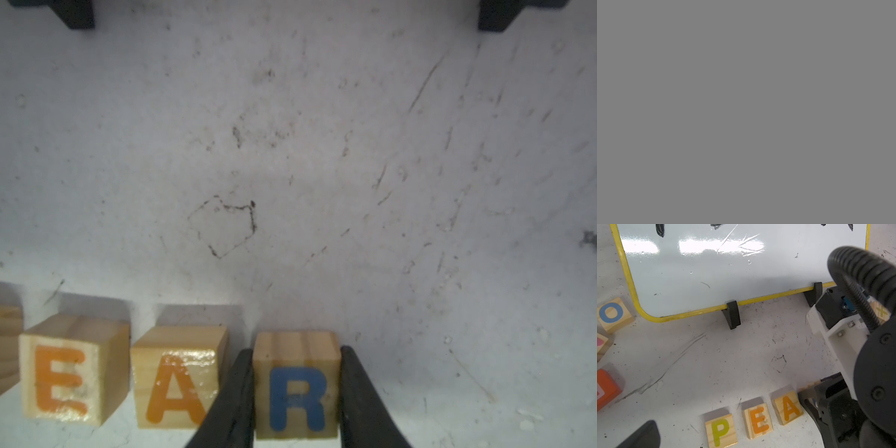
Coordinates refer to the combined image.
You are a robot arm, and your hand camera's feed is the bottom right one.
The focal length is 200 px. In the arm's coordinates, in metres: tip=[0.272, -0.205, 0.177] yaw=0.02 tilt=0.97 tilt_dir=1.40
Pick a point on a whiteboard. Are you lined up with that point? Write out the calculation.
Whiteboard: at (728, 266)
Going straight down, the gripper lands at: (726, 431)
Gap right in the picture ≈ -0.018 m
Gap up in the picture ≈ 0.172 m
Picture right, in the arm's axes = (cos(yaw), sin(yaw)) = (cos(0.02), sin(0.02)) = (1.000, 0.020)
Picture up, in the arm's axes = (-sin(yaw), cos(yaw)) = (-0.020, 1.000)
Move = gap right · picture right + gap up · picture up = -0.018 · (1.000, 0.020) + 0.172 · (-0.020, 1.000) = (-0.021, 0.172) m
New position = tip + move = (0.272, -0.205) + (-0.021, 0.172) = (0.251, -0.033) m
Distance to move = √((-0.021)² + 0.172²) = 0.173 m
Lined up (within 0.02 m)? 0.173 ≥ 0.02, so no
